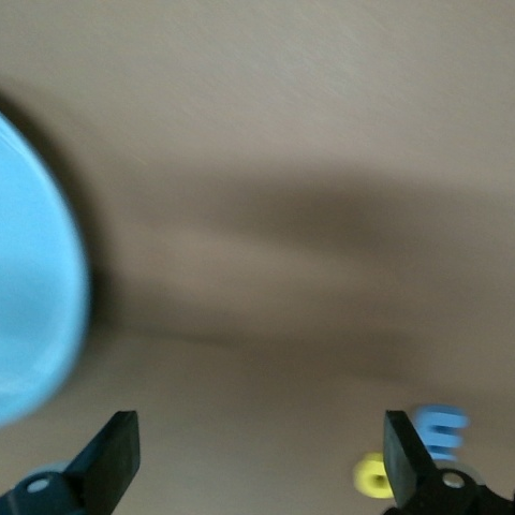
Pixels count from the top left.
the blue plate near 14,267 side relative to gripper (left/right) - Left.
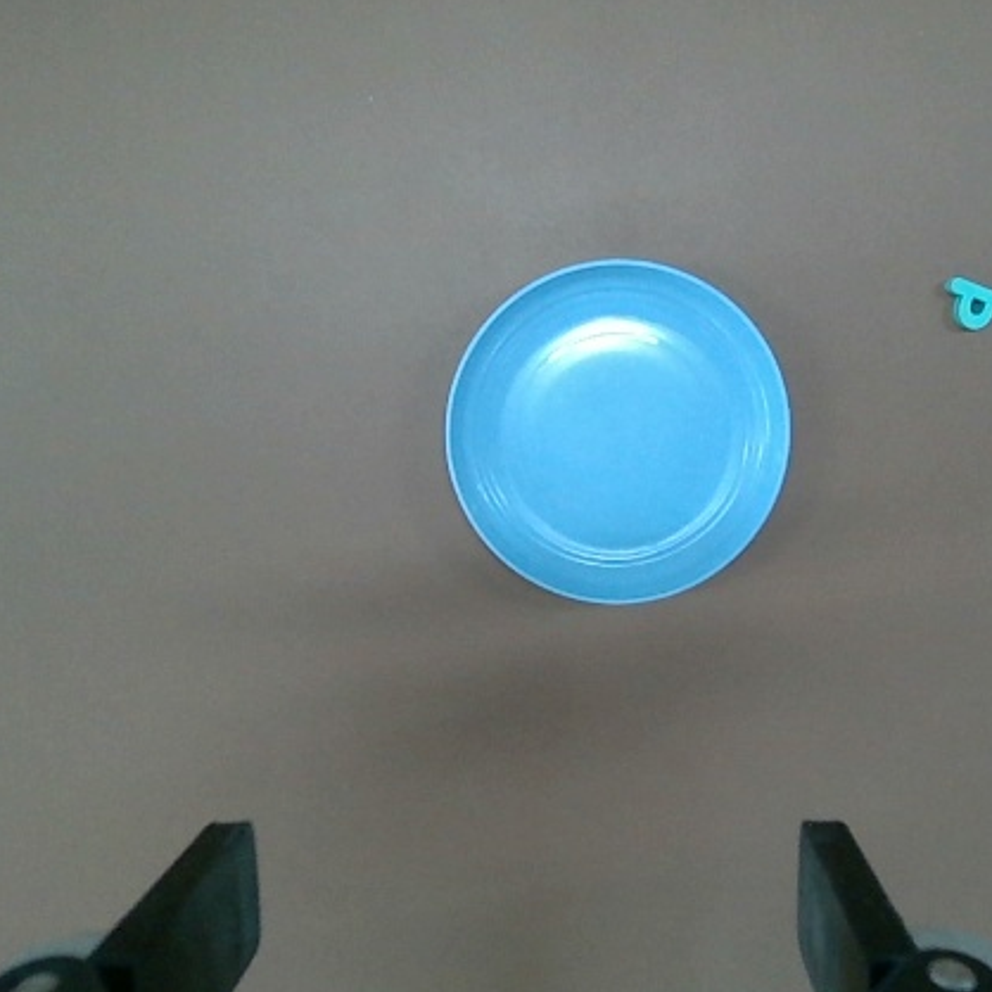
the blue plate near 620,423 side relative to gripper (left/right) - Right.
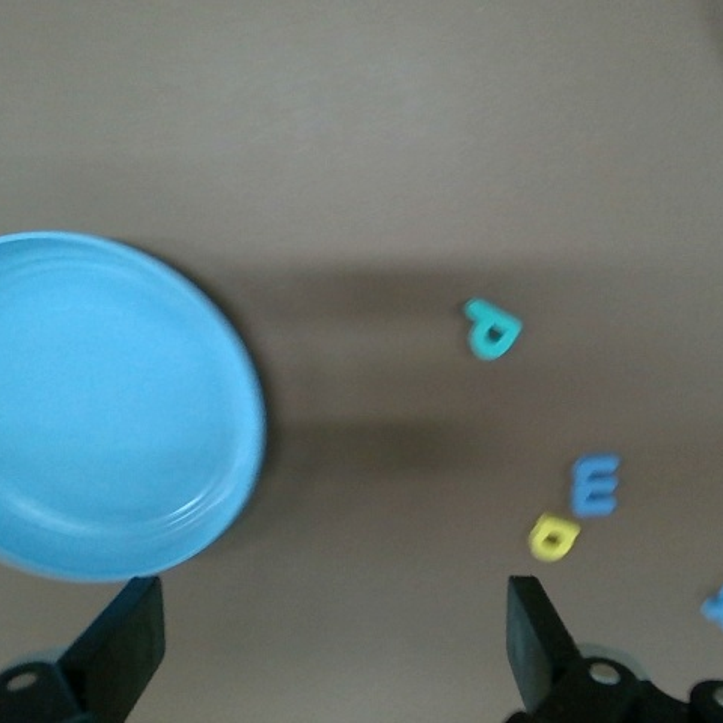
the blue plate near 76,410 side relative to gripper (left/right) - Left.
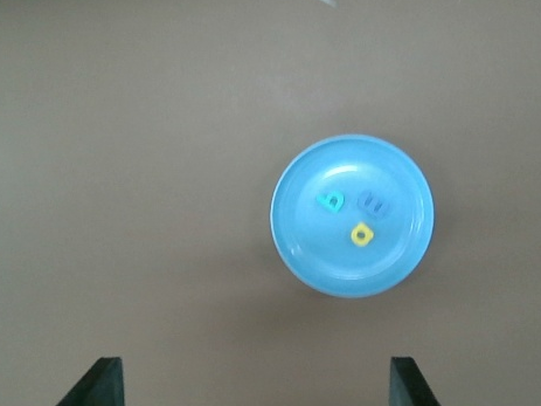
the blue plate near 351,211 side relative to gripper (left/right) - Right.
